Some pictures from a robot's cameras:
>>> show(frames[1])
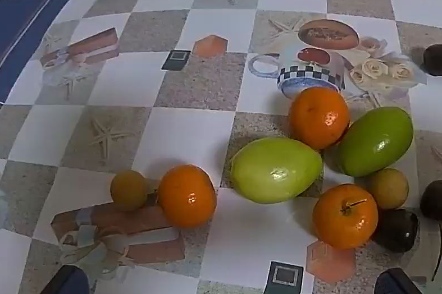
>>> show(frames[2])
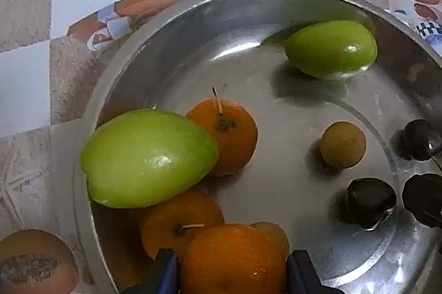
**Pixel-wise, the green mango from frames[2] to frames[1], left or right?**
right

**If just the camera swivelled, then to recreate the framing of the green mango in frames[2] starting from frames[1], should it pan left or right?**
right

